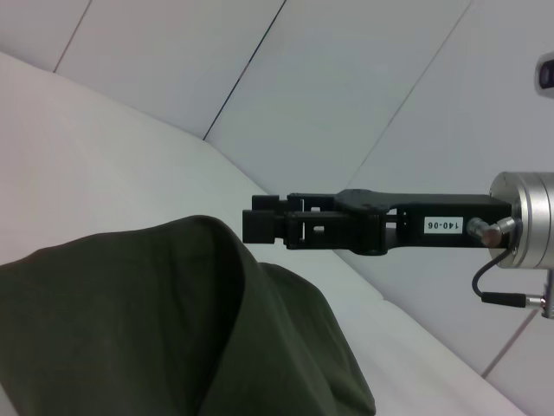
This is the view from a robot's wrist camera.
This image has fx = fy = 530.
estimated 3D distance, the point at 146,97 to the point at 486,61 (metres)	0.64
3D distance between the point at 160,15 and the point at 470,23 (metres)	0.56
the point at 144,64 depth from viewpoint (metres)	1.04
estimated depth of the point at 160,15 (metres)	1.00
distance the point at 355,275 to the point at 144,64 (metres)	0.57
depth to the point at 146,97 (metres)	1.08
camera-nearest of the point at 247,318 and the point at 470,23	point at 247,318
